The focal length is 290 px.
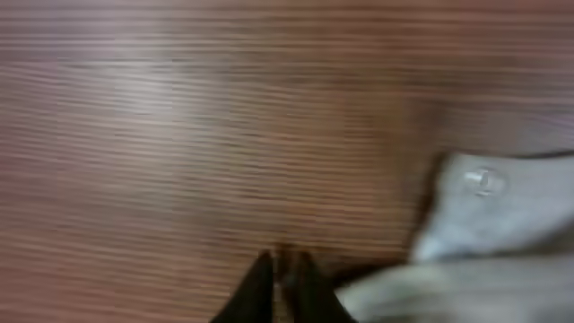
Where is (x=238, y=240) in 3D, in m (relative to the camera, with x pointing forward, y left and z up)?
(0.105, 0.018, -0.028)

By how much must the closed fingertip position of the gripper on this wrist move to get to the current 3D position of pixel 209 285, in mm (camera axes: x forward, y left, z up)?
(12, 28, -12)

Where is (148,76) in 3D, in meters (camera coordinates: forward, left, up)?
(0.100, 0.048, 0.030)

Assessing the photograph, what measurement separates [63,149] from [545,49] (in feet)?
0.55

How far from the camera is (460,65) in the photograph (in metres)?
0.10

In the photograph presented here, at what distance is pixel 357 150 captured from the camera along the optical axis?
0.10 metres

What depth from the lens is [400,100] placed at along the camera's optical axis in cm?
9.7

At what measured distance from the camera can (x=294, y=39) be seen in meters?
0.10

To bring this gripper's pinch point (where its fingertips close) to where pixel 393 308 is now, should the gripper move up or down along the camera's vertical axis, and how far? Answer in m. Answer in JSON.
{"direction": "down", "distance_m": 0.019}

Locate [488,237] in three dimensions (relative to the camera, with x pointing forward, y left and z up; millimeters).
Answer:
(101, -70, -26)

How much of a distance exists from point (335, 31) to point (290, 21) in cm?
1.5

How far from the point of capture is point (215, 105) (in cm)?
10.0

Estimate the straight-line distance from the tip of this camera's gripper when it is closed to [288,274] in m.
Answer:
0.01

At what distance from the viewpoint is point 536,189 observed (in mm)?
99

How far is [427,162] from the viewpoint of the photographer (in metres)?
0.10

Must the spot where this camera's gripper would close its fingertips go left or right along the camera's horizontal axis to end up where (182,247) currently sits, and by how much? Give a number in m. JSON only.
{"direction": "left", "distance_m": 0.038}

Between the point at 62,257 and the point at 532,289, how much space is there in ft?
0.56

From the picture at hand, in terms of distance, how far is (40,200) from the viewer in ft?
0.35

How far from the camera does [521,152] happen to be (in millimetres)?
97

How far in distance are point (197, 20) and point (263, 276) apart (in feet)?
0.28

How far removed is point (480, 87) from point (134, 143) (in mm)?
120

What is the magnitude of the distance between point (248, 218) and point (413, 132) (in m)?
0.06
